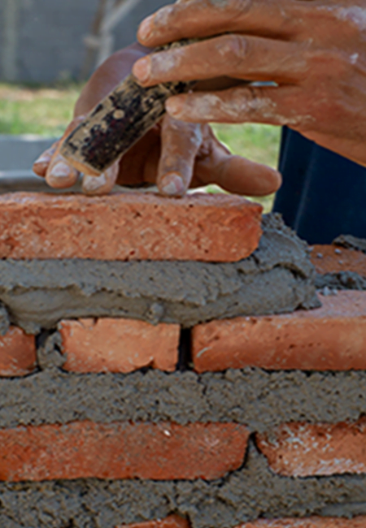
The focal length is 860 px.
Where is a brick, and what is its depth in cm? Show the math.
Position in the image: (119, 344)
Opposite edges: (63, 344), (177, 346)
Size in the image = √((177 - 63)² + (346 - 344)²) = 114 px
Physical size ≈ 6.2 cm
Distance from the camera = focal length · physical size / size in the image = 860 · 6.2 / 114 = 46.8 cm
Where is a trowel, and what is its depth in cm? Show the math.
Position in the image: (119, 122)
Opposite edges: (73, 164), (195, 41)
Size in the image = √((195 - 73)² + (164 - 41)²) = 173 px
Physical size ≈ 8.9 cm
Distance from the camera = focal length · physical size / size in the image = 860 · 8.9 / 173 = 44.2 cm
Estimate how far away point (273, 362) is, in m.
0.483
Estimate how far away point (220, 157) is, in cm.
60.0
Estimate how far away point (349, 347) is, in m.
0.483
